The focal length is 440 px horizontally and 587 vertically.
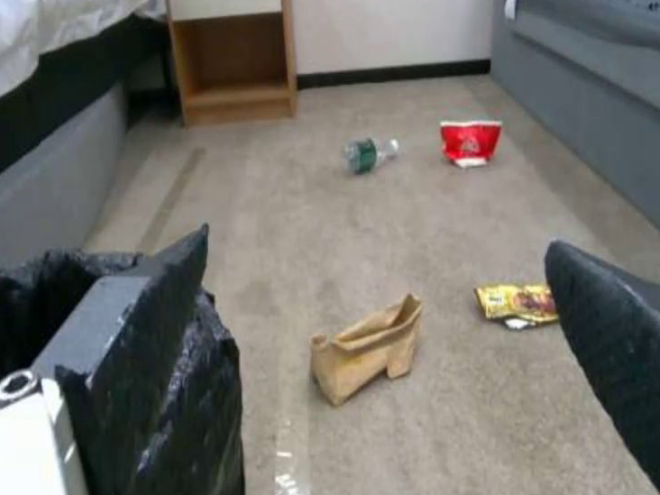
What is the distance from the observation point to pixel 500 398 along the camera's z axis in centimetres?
59.2

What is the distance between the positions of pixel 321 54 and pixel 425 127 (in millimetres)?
615

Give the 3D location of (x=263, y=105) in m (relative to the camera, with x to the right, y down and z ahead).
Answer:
(-0.234, -0.383, 1.576)

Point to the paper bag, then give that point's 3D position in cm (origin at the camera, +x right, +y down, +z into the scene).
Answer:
(368, 348), at (5.6, 10.9, 63.0)

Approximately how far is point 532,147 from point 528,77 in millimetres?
289

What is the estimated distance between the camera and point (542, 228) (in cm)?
90.8

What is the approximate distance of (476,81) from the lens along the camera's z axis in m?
1.771

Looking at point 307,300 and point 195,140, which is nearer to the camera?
point 307,300

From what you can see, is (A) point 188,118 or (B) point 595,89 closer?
(B) point 595,89

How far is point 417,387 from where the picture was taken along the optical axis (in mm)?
617

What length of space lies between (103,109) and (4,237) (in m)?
0.494

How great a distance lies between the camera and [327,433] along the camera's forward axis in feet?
1.880

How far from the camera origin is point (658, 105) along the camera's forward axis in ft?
2.629

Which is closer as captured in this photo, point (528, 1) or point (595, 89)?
point (595, 89)

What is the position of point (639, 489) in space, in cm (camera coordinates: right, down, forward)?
(35.3, 20.7, 48.1)

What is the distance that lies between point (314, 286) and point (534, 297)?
1.257 ft

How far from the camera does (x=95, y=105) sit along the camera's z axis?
3.635 feet

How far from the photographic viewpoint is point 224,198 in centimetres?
111.6
